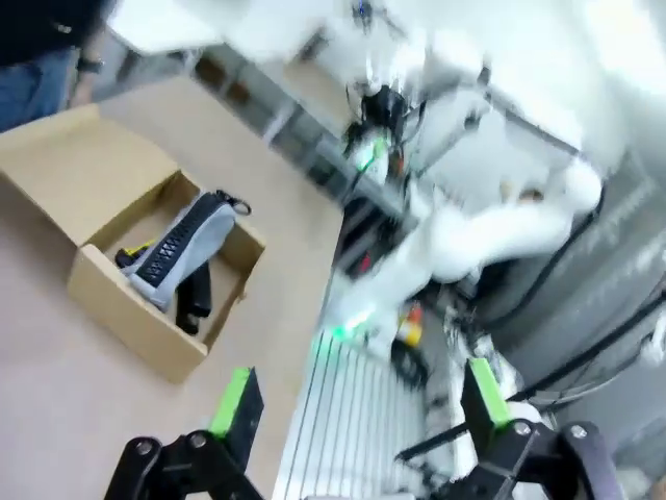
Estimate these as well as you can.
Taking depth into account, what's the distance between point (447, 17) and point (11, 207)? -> 3180 mm
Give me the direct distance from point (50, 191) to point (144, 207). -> 175 mm
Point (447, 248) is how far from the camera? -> 767 mm
